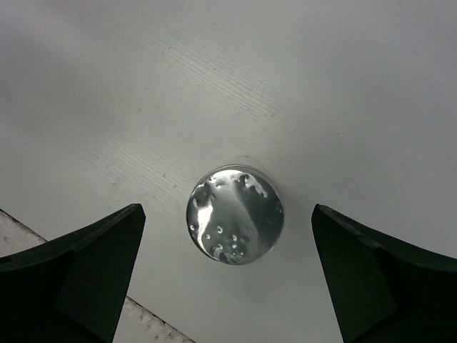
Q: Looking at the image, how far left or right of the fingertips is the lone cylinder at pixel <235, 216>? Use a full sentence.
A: The lateral move that lines the hand up with the lone cylinder at pixel <235, 216> is 0.6 cm to the right.
